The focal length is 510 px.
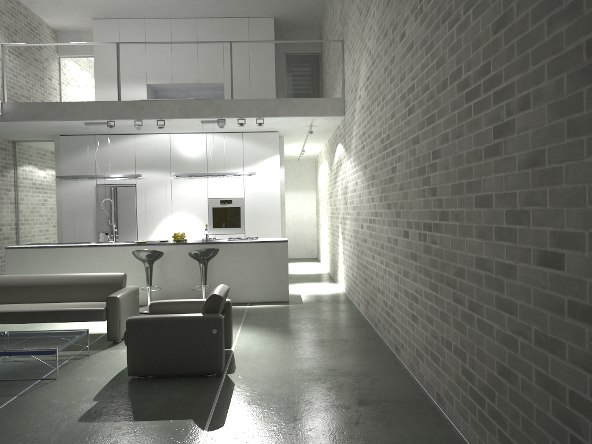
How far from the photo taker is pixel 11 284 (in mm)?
6298

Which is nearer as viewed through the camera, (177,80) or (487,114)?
(487,114)

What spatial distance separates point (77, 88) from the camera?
12.8m

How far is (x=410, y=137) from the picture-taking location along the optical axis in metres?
4.33

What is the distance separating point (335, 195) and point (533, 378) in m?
8.11

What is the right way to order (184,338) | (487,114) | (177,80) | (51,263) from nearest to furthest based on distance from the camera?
(487,114) < (184,338) < (51,263) < (177,80)

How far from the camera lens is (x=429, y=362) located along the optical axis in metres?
3.93

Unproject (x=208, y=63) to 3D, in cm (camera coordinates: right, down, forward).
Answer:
(-205, -369, 1198)

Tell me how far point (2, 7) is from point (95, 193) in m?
4.19

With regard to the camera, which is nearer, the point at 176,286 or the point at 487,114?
the point at 487,114

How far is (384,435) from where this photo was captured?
3.25m

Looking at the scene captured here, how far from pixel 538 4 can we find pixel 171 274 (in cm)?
681

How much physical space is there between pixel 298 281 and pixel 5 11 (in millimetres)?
7980

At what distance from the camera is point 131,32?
39.1ft

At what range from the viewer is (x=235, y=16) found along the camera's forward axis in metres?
11.9

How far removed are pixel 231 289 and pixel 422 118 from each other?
494 cm

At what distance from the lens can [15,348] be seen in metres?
4.60

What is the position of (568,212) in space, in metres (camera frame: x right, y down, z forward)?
(1.06, -0.04, 1.99)

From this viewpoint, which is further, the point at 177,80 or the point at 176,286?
the point at 177,80

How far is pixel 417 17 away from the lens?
13.2 ft

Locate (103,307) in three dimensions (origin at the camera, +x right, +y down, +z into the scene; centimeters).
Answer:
(-214, 95, 571)

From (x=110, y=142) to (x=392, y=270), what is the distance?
22.5 feet

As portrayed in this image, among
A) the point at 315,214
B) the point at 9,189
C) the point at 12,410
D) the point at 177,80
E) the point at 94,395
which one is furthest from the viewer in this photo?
the point at 315,214
